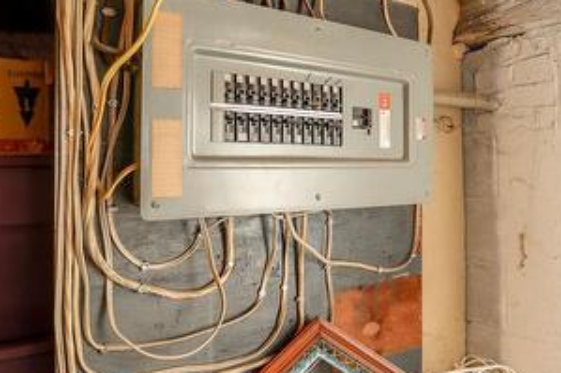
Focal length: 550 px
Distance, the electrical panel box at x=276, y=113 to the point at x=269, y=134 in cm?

4.6 cm

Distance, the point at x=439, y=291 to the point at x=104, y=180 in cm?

116.6 cm

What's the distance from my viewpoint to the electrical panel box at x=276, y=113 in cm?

111.7 cm

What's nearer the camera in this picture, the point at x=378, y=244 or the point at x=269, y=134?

the point at x=269, y=134

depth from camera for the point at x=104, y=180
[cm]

104.0 cm

